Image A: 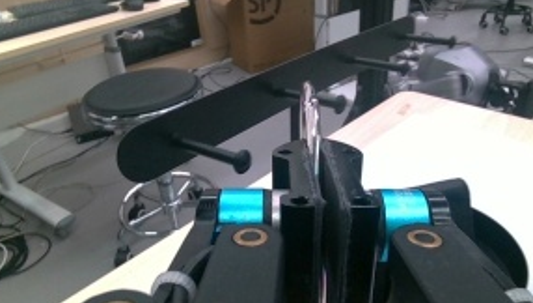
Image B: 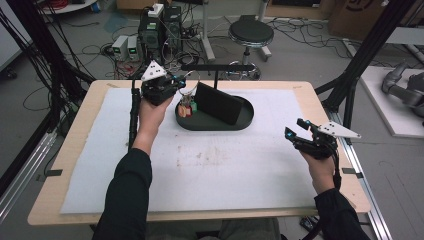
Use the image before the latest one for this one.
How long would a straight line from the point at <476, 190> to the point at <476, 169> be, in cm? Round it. roughly 4 centimeters
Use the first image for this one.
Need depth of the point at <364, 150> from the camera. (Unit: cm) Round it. roughly 51 centimeters
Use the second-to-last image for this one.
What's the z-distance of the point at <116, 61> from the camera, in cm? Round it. roughly 173 centimeters
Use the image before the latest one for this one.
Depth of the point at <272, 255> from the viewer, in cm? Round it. roughly 7 centimeters
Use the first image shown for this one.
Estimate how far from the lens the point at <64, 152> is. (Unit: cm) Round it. roughly 192 centimeters
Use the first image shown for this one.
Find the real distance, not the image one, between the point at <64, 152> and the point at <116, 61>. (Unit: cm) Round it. roughly 54 centimeters
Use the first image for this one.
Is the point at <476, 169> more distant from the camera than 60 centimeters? no
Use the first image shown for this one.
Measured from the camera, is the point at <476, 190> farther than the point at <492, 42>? no
